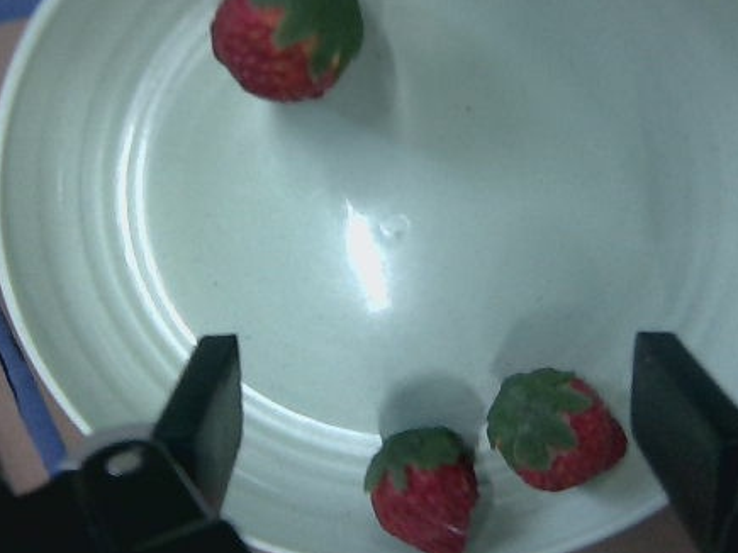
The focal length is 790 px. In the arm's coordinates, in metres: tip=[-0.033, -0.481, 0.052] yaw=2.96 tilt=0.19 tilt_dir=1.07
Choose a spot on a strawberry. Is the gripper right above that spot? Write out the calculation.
Strawberry: at (421, 477)
Where the gripper would land: (439, 239)
Offset right in the image ≈ -0.004 m
Offset up in the image ≈ -0.063 m
Image right, in the arm's axes = (cos(yaw), sin(yaw)) = (cos(2.96), sin(2.96)) = (-0.984, 0.181)
Image up, in the arm's axes = (-sin(yaw), cos(yaw)) = (-0.181, -0.984)
Move = offset right * image right + offset up * image up = -0.004 * (-0.984, 0.181) + (-0.063) * (-0.181, -0.984) = (0.015, 0.061) m
New position = tip + move = (-0.033, -0.481) + (0.015, 0.061) = (-0.018, -0.420) m
Length of the move = sqrt(0.015^2 + 0.061^2) = 0.063 m
Lined up (within 0.02 m)? 0.063 >= 0.02, so no
